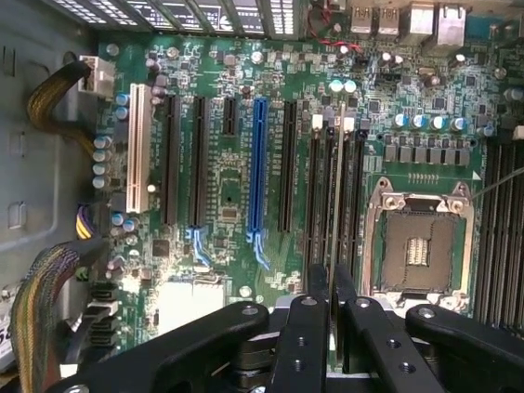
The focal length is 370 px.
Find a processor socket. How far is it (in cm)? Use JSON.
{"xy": [418, 243], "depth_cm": 25.8}
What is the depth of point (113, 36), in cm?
24.8
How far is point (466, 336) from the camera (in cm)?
9.1
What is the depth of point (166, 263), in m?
0.258
